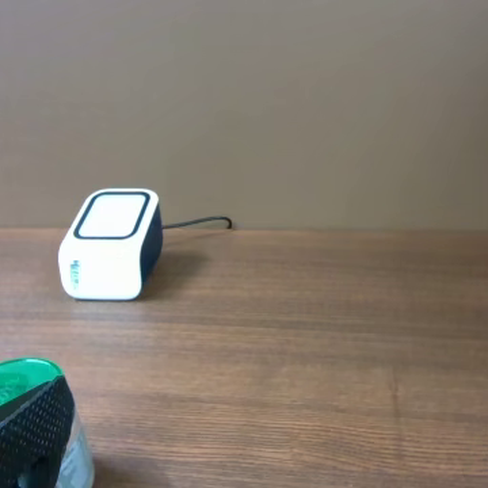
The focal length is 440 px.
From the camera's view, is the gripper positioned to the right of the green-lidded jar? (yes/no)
yes

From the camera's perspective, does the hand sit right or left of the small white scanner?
right

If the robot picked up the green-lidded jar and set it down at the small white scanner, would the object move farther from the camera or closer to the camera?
farther

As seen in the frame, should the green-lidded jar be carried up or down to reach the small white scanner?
up

